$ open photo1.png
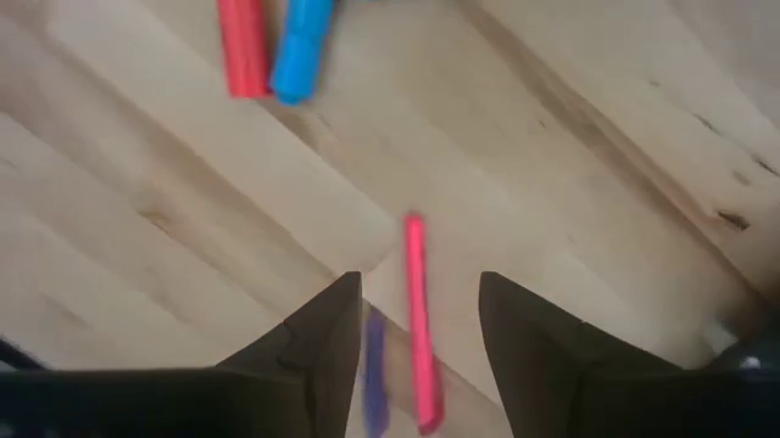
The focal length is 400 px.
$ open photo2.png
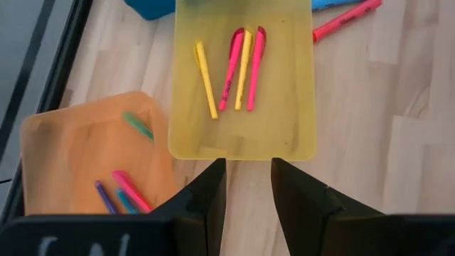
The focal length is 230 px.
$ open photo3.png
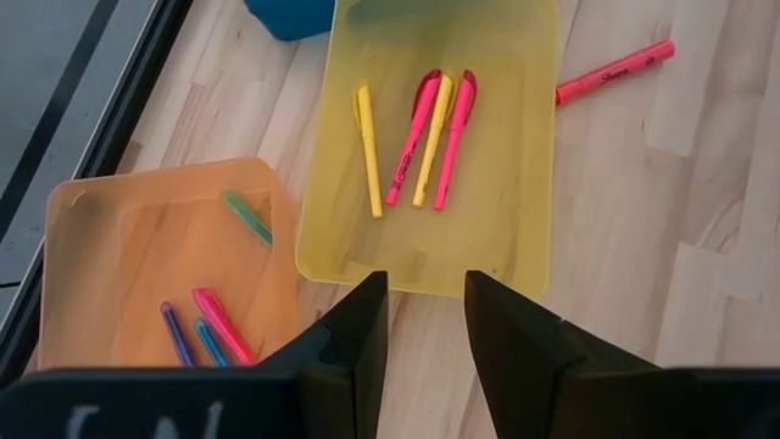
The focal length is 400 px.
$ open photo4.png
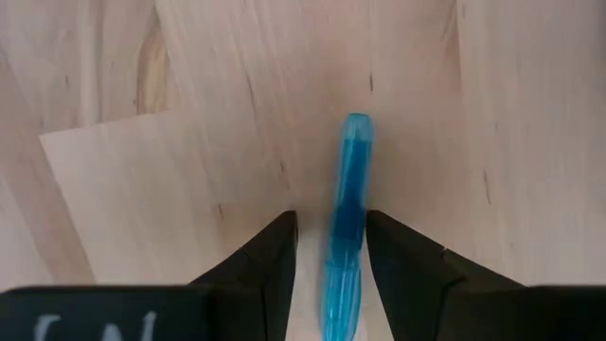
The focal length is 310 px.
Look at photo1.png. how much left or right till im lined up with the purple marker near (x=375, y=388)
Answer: Left 0.7 inches
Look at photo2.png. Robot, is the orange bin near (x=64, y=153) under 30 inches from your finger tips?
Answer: Yes
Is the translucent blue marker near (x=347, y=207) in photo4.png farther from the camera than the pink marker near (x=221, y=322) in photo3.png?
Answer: No
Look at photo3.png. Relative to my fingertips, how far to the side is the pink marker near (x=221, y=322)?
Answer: Left 6.4 inches
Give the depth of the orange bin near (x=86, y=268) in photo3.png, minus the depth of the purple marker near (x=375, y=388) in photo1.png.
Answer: 4.0 inches
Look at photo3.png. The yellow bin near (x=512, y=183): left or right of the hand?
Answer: Right
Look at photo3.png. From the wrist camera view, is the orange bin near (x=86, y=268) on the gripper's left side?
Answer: Yes
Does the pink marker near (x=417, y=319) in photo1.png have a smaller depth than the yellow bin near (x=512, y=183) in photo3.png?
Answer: Yes
